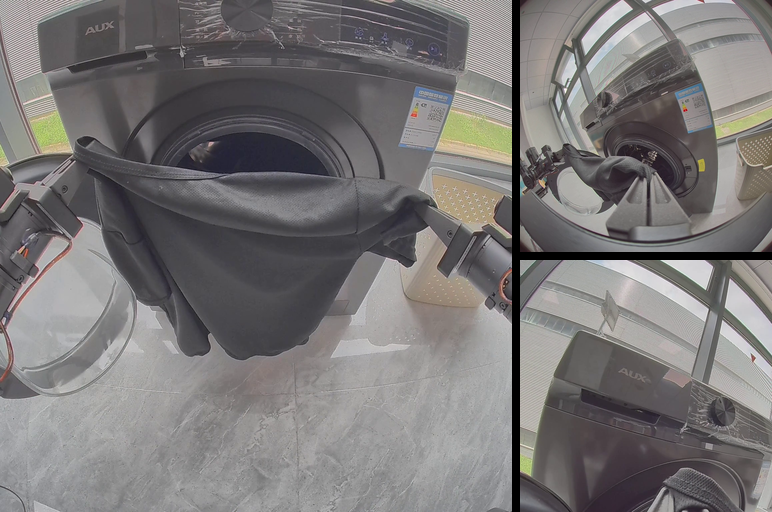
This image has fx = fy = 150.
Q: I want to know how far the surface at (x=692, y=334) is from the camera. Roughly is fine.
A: roughly 1242 millimetres
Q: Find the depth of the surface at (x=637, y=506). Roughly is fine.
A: roughly 201 millimetres
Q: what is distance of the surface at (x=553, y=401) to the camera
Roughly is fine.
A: roughly 193 millimetres
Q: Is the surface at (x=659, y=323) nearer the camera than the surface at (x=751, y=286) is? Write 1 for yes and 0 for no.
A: 1
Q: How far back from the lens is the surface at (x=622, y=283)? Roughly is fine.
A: roughly 1112 millimetres
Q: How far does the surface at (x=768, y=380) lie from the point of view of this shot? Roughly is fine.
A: roughly 1555 millimetres
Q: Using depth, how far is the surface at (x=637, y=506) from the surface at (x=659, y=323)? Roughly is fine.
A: roughly 1192 millimetres
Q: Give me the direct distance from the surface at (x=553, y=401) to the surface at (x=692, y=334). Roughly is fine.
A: roughly 1271 millimetres
